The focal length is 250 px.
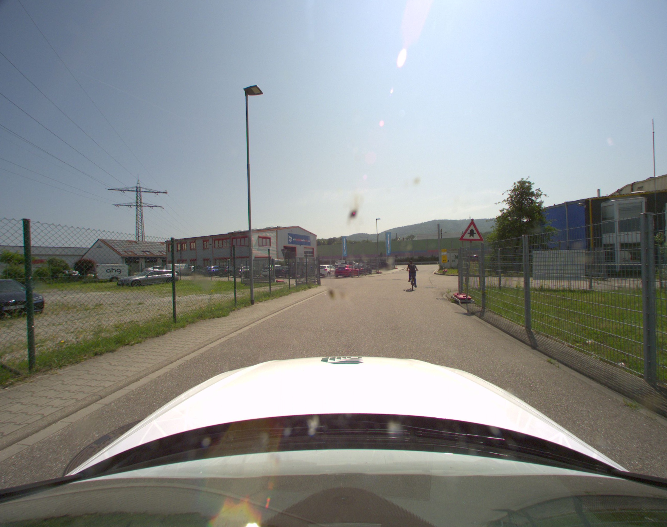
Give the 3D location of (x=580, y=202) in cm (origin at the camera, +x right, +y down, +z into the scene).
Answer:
(2112, -509, 2175)

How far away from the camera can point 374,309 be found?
8.10 meters

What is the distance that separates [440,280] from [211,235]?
1521 inches

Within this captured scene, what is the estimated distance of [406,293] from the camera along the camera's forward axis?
1184 cm

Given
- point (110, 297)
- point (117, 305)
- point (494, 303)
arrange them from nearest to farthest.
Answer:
point (494, 303) < point (117, 305) < point (110, 297)

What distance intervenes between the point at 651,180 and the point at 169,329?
135ft

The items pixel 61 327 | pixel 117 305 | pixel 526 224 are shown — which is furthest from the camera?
pixel 526 224

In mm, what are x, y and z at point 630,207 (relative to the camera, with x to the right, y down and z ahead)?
(27921, -5122, 23835)

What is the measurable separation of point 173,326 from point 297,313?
3.09 m

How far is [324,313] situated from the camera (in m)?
7.38

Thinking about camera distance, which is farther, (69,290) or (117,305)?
(69,290)

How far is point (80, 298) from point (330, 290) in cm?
1558

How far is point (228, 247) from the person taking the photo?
135 ft

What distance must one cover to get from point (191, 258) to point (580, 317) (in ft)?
168

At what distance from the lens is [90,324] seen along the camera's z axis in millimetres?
8089

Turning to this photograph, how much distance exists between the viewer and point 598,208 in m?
21.6

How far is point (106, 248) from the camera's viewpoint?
6191 cm

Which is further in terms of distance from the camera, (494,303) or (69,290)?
(69,290)

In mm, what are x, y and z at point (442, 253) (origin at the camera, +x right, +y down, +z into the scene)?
(12511, -1053, 29755)

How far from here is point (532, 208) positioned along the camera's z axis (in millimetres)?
24741

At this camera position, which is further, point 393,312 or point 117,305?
point 117,305

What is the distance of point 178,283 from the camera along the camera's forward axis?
2362 centimetres

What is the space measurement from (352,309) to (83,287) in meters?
29.5
